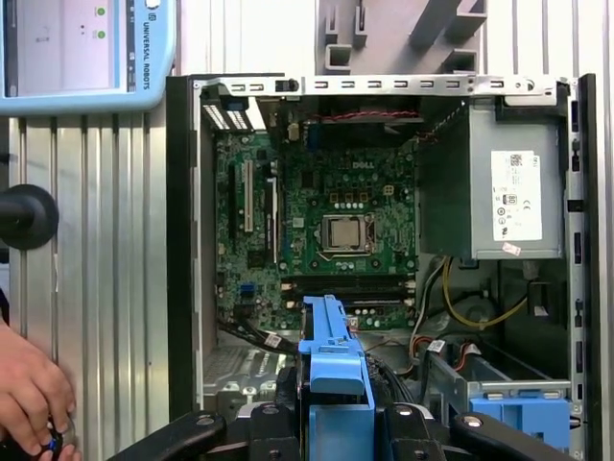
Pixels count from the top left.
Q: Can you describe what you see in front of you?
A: An open desktop computer case lies on a ribbed metal surface, showing a green motherboard, a grey metal power supply and several cables. My gripper reaches in from the bottom edge, with a blue part at its centre. A light blue Universal Robots device is at the top left, and a person's hand is at the lower left.
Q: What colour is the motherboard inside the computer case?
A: The motherboard is green.
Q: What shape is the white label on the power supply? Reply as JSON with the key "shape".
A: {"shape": "rectangular"}
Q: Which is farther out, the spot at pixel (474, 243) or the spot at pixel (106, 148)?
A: the spot at pixel (106, 148)
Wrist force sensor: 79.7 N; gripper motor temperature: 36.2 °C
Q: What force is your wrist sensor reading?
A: My wrist force sensor reads 79.7 N.
